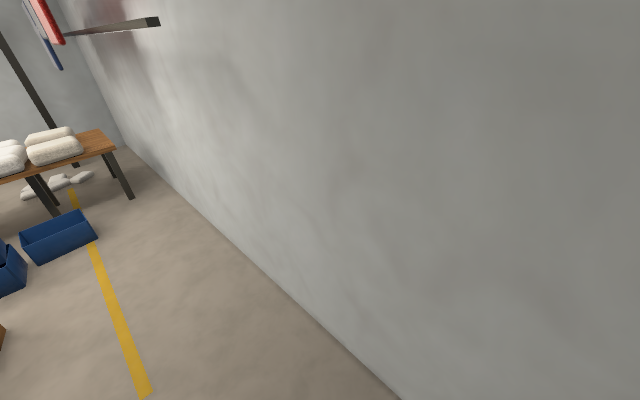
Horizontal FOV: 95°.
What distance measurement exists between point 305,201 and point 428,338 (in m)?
0.846

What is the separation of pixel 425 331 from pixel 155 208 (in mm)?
3586

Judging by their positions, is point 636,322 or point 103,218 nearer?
point 636,322

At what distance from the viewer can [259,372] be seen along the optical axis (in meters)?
1.899

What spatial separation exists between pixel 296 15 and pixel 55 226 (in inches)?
149.18

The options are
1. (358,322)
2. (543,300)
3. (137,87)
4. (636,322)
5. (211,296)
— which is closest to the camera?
(636,322)

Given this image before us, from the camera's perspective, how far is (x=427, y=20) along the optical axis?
0.714 m

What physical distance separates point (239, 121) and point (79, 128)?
5.421 metres

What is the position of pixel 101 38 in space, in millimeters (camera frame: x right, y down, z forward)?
(-2567, -1898, 3444)

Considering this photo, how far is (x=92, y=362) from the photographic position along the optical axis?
206.2 cm

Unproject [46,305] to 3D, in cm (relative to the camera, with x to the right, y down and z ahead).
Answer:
(-237.2, 91.5, 254.2)

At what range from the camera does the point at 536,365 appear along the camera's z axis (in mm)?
910

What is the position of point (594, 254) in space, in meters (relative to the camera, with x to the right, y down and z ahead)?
(0.623, 0.124, 0.666)

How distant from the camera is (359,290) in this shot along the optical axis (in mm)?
1519

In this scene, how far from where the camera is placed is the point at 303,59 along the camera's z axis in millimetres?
1091

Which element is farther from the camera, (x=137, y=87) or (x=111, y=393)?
(x=137, y=87)

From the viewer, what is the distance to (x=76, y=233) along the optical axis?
10.246 ft

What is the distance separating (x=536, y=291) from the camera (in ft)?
2.645

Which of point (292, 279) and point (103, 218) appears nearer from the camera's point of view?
point (292, 279)

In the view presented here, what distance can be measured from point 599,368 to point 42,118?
7.117 meters

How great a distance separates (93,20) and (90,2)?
1.004 feet

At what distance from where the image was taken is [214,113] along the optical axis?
1925 millimetres

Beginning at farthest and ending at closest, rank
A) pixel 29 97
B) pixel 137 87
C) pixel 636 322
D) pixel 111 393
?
pixel 29 97 → pixel 137 87 → pixel 111 393 → pixel 636 322
